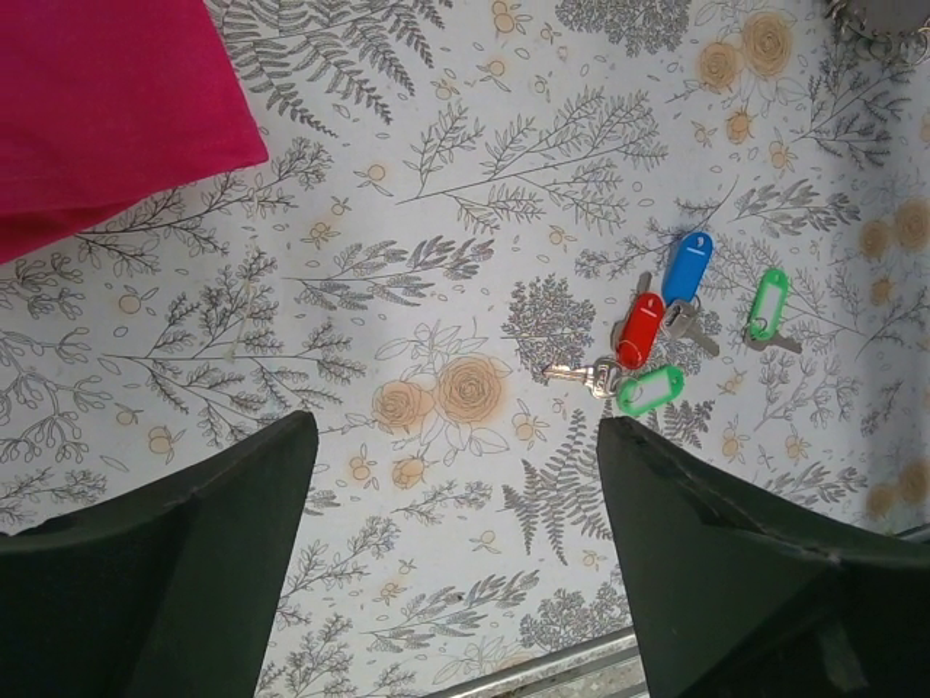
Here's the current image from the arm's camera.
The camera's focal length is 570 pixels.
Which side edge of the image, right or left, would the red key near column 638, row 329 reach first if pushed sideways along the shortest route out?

right

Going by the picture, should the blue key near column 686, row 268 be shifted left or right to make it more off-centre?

right

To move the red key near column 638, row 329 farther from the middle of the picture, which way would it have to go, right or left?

right

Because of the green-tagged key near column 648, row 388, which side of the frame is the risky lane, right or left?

right

